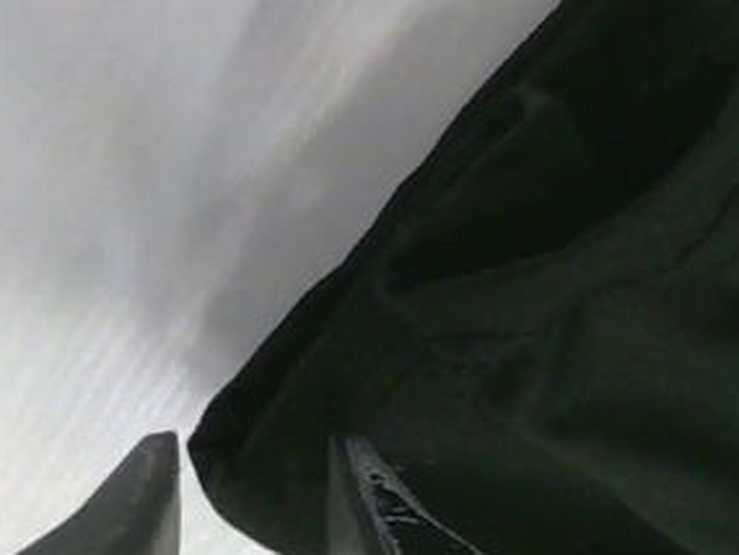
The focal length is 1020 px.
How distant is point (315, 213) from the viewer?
159 millimetres

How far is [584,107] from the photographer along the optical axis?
154 mm

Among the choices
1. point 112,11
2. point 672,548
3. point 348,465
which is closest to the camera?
point 348,465

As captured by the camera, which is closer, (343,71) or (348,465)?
(348,465)

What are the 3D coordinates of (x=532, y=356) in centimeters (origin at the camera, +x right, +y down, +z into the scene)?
(2.5, 1.2, 16.2)

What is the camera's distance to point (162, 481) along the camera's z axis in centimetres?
12.2

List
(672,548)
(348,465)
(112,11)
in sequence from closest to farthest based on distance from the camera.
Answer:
(348,465) < (112,11) < (672,548)

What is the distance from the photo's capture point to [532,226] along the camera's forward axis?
0.517ft

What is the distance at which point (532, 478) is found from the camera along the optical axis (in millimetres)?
170

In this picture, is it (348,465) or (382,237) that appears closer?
(348,465)

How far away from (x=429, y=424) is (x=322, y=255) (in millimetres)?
33

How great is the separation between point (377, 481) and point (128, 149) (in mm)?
68

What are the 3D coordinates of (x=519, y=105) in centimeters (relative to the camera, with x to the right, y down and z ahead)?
(2.1, -2.5, 15.1)

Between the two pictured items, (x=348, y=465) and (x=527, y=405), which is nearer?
(x=348, y=465)

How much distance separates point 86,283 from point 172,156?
26 mm

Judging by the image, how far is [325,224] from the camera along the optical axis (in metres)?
0.160

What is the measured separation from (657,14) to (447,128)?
0.034 meters

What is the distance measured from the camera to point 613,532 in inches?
6.90

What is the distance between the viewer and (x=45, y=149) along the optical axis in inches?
6.09

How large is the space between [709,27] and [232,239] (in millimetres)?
77

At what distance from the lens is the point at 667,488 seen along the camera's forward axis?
0.551 ft

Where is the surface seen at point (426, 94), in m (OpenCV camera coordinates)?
(0.008, -0.028, 0.155)
